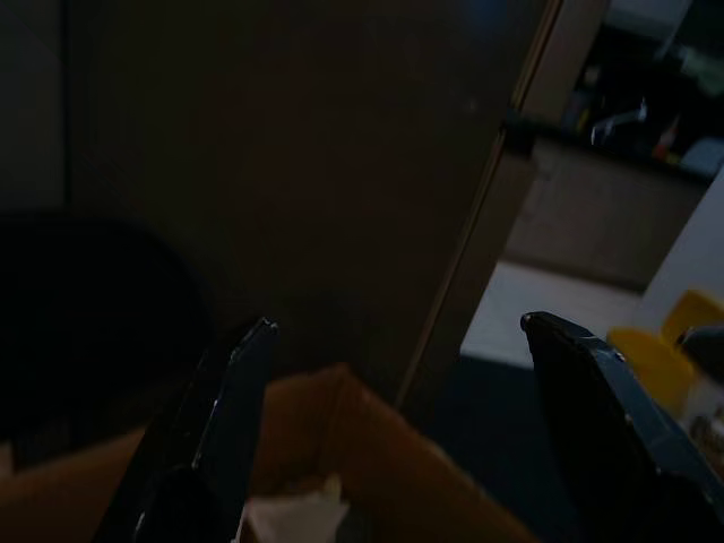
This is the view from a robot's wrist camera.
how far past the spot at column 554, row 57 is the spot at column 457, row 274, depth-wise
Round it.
11 centimeters
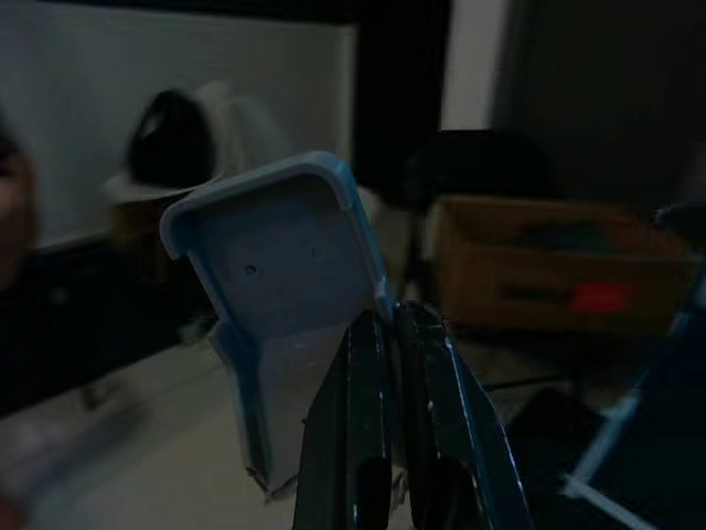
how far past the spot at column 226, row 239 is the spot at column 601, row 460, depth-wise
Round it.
99 centimeters
